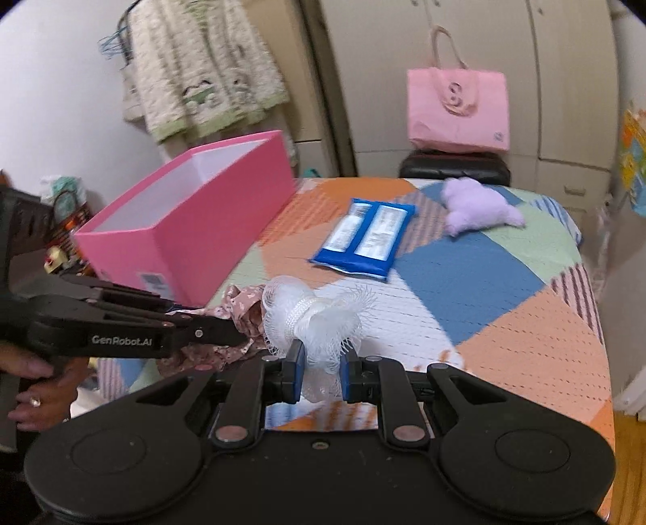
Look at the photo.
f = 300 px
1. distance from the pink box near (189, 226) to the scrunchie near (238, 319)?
0.138 m
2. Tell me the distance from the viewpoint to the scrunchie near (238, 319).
0.199 m
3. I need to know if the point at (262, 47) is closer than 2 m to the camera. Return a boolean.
True
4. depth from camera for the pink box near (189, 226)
0.281 m
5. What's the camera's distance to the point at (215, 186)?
0.308 m
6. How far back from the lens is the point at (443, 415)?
0.068 m
